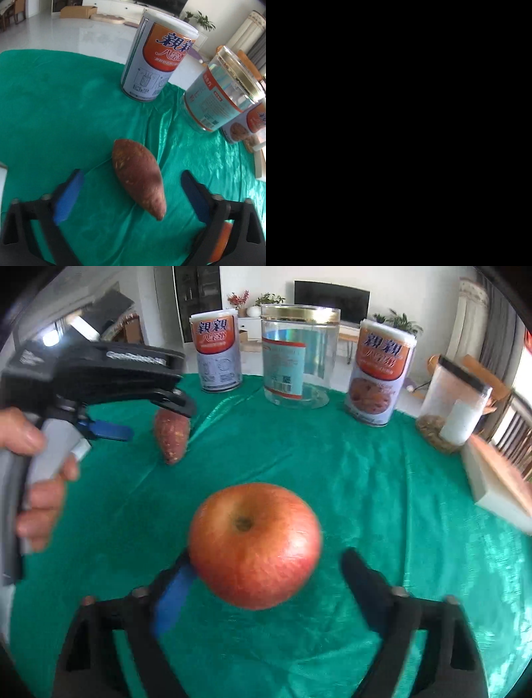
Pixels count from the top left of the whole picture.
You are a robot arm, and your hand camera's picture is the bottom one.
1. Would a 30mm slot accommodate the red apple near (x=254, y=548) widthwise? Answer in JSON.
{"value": false}
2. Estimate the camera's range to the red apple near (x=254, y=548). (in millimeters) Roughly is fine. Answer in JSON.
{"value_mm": 76}
